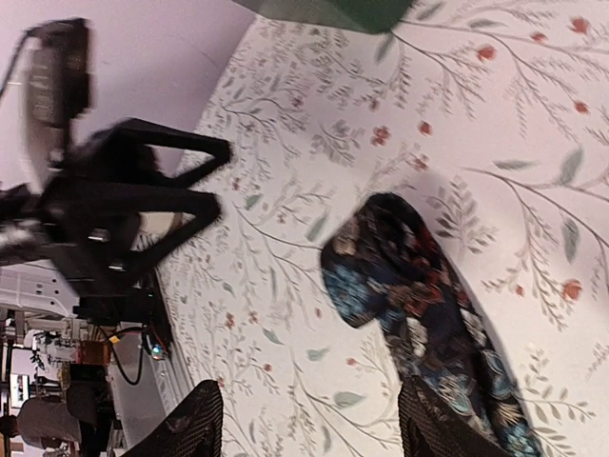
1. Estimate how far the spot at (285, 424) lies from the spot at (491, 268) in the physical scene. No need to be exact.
About 22 centimeters apart.
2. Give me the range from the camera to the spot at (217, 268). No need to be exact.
The spot at (217, 268) sits about 39 centimeters away.
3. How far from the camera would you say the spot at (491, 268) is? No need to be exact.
About 16 centimeters from the camera.
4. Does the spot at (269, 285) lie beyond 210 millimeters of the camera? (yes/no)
Yes
